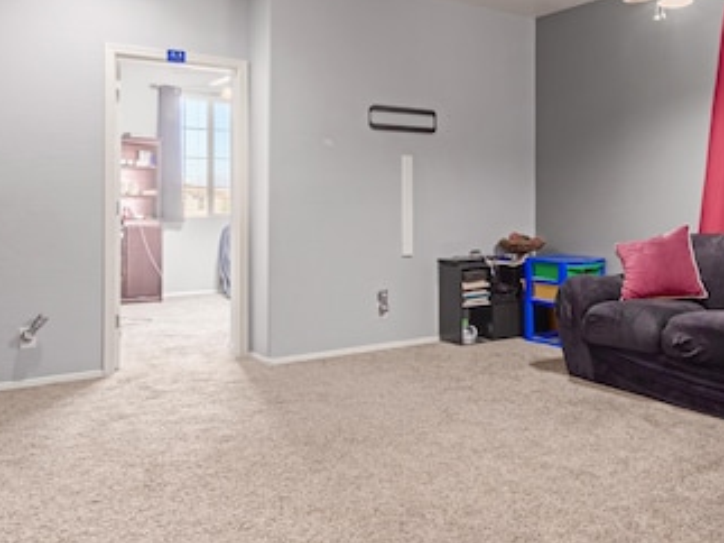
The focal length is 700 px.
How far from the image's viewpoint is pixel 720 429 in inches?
125

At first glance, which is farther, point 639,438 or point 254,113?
point 254,113

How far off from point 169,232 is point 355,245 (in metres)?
4.13

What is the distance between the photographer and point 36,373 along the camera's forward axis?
15.5ft

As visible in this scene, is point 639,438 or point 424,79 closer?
point 639,438

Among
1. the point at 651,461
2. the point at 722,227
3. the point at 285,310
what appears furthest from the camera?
the point at 285,310

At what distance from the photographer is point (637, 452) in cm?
294

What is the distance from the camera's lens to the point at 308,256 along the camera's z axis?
5.12 m

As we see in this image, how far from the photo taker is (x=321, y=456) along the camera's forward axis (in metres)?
3.18

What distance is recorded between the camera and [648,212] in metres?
4.86

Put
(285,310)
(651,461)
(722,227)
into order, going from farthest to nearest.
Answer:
1. (285,310)
2. (722,227)
3. (651,461)

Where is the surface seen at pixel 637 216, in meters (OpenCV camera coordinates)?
(2.06, -0.40, 4.96)

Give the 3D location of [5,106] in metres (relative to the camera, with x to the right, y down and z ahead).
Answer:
(-2.02, -0.98, 4.52)

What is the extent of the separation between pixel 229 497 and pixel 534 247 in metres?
3.53

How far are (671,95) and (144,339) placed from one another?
14.8ft

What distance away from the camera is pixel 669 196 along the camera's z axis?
4.68 m

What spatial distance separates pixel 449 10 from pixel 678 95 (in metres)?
2.02

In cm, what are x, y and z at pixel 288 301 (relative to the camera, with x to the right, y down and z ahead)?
(-47, 19, 506)

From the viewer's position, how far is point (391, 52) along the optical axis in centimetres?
532

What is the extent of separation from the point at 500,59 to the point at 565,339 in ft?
8.99

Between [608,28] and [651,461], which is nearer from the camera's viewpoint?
[651,461]

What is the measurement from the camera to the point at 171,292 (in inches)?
346

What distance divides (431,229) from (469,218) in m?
0.38
